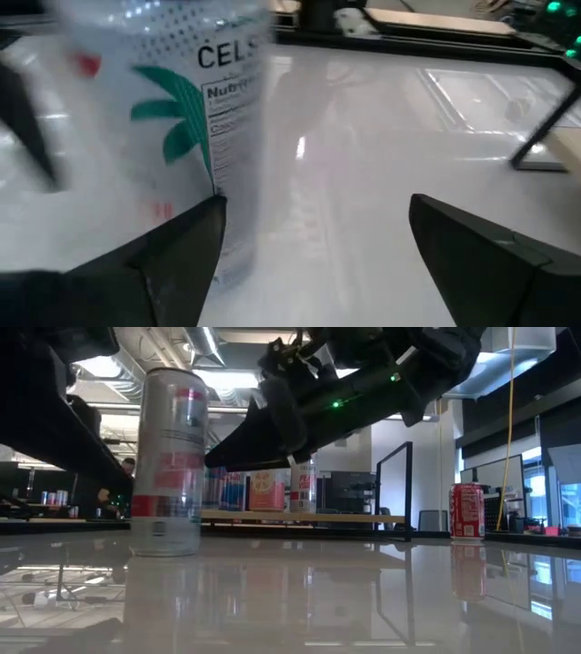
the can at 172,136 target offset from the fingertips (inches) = 2 to the left; 1 up; 0 back
